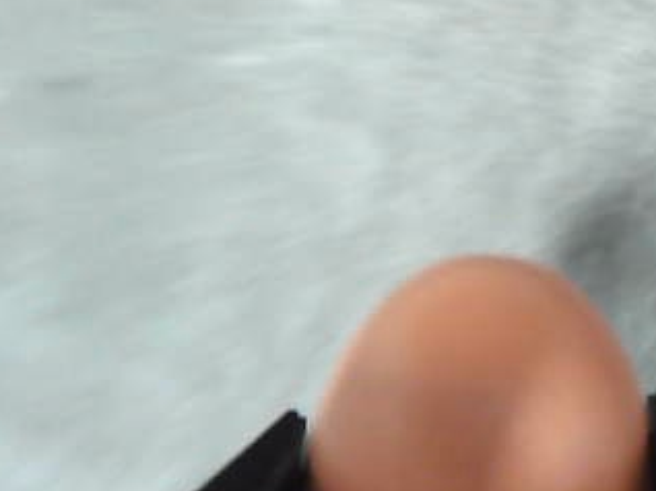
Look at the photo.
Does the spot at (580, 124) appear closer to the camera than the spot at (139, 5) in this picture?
yep

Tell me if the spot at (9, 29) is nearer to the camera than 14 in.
yep

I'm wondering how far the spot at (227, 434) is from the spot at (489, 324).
4.1 in

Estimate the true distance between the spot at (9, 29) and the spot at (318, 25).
2.9 in

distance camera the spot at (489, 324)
4.1 in

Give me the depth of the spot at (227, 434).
7.7 in

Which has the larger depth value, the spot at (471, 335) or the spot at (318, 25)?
the spot at (318, 25)

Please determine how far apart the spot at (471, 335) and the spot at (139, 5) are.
5.4 in

